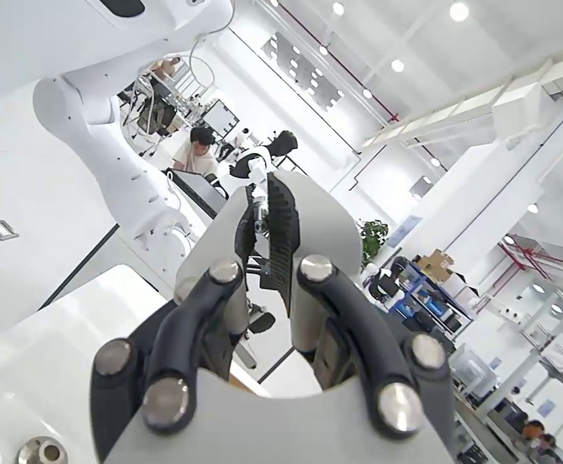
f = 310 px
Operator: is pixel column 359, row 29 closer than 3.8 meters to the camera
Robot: No.
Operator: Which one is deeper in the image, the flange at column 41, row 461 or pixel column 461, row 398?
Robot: Probably pixel column 461, row 398.
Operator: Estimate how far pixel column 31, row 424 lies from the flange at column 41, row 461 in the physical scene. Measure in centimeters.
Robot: Around 6 centimeters.
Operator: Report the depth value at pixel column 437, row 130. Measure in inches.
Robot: 220 inches.
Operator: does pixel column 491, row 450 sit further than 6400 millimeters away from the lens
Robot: No.
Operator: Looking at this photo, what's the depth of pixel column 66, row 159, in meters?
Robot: Approximately 2.51 meters.
